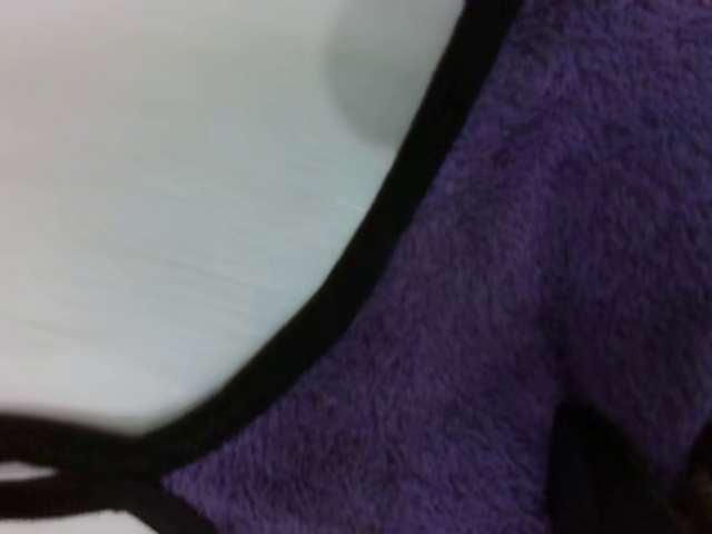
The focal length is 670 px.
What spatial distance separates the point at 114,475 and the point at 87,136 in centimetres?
6.6

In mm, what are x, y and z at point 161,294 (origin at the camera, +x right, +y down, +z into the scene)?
(-34, 4, 121)

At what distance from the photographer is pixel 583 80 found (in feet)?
0.397

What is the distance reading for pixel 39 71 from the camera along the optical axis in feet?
0.370

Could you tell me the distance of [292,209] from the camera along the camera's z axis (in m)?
0.118

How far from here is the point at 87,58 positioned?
11.2 cm

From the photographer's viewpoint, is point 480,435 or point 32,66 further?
point 480,435

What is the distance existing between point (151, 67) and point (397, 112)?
41 millimetres

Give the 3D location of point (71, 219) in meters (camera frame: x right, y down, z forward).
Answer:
(-0.048, -0.009, 0.118)

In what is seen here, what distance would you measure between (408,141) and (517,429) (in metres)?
0.061

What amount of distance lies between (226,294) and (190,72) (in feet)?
0.125

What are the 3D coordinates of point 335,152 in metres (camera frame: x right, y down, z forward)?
(-0.002, -0.020, 0.113)

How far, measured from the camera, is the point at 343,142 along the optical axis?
114 mm

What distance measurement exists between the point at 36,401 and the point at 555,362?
99 mm

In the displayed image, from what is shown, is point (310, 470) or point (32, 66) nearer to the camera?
point (32, 66)

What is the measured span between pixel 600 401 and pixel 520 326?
2.0cm

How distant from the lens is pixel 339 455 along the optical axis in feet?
0.440

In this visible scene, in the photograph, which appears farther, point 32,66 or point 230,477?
point 230,477

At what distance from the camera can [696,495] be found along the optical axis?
0.106 m

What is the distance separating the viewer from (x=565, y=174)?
0.125m

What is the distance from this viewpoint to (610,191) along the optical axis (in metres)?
0.123
